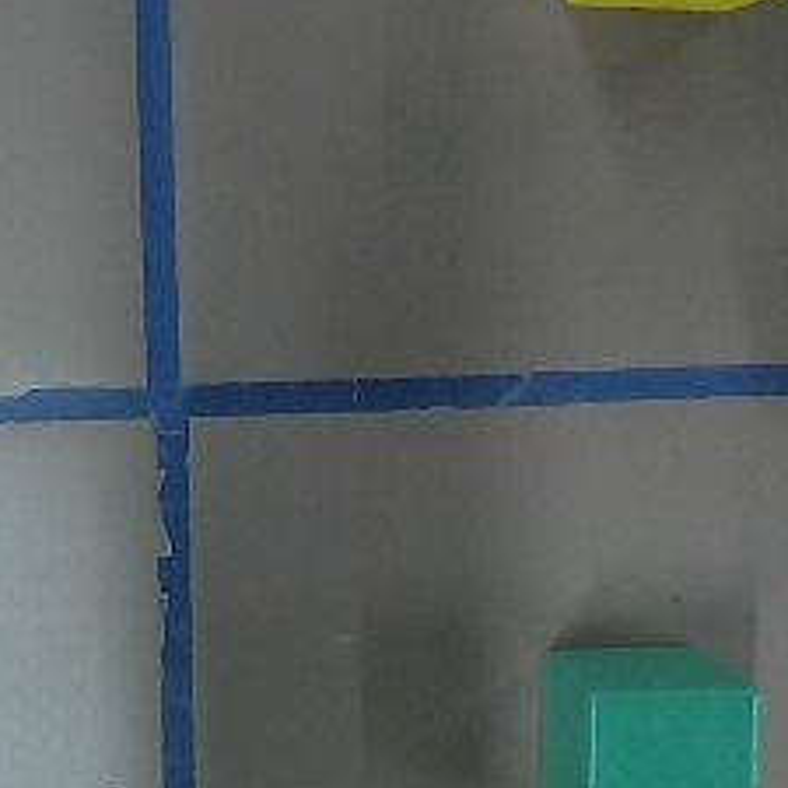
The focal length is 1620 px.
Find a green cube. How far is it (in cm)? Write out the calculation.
Position in the image: (646, 726)
Endpoints: (544, 754), (758, 754)
Apparent size = 758 − 544 = 214 px
Physical size ≈ 6.1 cm
Depth = focal length × physical size / apparent size = 1620 × 6.1 / 214 = 46.2 cm
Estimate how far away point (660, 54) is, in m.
0.471
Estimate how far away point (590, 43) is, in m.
0.470
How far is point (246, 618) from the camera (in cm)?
49.2
